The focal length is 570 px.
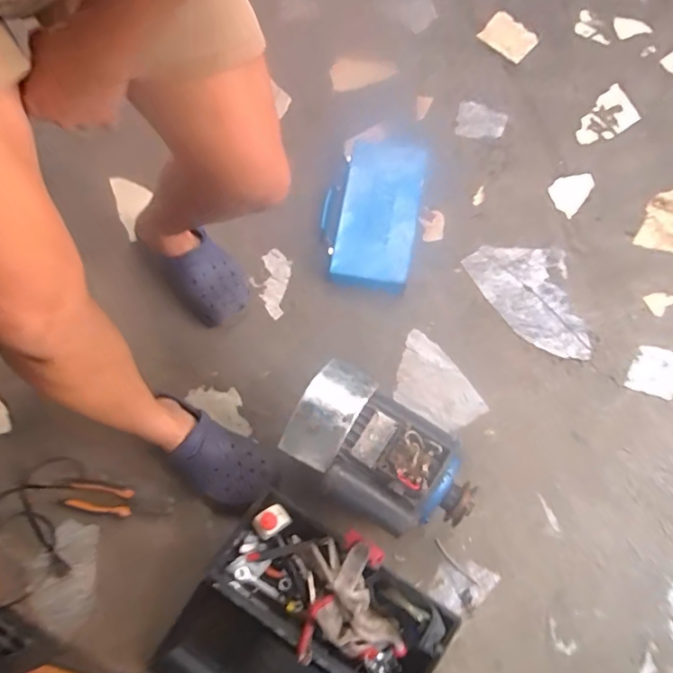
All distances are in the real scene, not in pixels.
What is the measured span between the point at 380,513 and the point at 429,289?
509mm

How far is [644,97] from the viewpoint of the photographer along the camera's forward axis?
1.309 meters

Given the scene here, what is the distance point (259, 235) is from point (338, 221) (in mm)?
165

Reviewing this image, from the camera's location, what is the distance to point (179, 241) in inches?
42.90

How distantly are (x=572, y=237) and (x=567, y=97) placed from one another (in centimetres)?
34.7

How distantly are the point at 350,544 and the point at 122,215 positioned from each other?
2.620 ft

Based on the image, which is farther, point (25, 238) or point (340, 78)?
point (340, 78)

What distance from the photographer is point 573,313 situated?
1114 millimetres

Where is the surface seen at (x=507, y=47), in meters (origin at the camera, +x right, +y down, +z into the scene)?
(0.394, -0.659, 1.368)

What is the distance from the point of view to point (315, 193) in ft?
4.005

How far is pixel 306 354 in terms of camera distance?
1.087 m

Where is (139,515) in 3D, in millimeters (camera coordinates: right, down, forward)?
(-358, 326, 1006)

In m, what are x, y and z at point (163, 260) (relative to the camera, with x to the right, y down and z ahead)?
(-0.348, -0.150, 1.168)

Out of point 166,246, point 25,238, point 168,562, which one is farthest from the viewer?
point 166,246

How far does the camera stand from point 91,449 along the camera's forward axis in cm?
102.1

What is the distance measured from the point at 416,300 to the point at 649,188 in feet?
1.890

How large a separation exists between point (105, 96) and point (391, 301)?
673 mm

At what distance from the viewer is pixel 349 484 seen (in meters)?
0.824

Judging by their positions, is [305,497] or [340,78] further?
[340,78]

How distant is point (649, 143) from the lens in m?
1.305

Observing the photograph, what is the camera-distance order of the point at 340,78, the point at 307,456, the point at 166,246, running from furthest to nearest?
the point at 340,78 > the point at 166,246 > the point at 307,456

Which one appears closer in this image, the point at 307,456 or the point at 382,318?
the point at 307,456

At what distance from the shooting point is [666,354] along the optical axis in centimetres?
108.0
